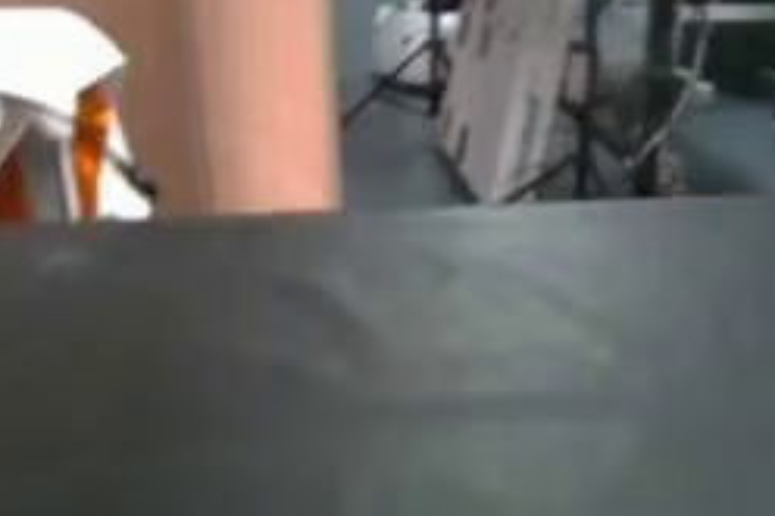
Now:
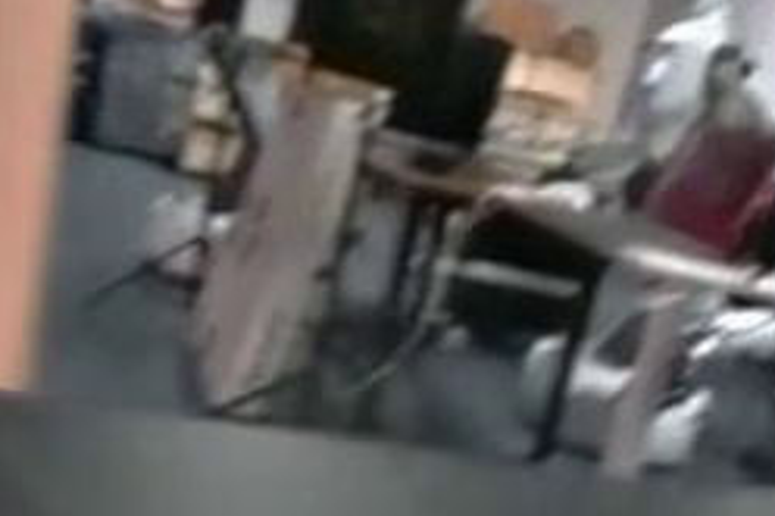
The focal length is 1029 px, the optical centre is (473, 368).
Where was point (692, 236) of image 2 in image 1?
out of view
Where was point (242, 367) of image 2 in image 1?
[508, 160]
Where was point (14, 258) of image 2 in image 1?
[307, 90]
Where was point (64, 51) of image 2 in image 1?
out of view
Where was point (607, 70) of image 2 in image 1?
out of view
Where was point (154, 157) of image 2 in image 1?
out of view
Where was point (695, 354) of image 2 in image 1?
out of view
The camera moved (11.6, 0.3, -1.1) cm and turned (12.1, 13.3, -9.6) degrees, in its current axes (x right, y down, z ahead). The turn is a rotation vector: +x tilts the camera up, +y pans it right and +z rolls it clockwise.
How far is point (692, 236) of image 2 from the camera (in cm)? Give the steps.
Same point in image 1: out of view, so can't triangulate
Depth by eye ≈ 189.9 cm
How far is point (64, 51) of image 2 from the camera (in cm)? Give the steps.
Same point in image 1: out of view, so can't triangulate
Depth by eye ≈ 130.2 cm
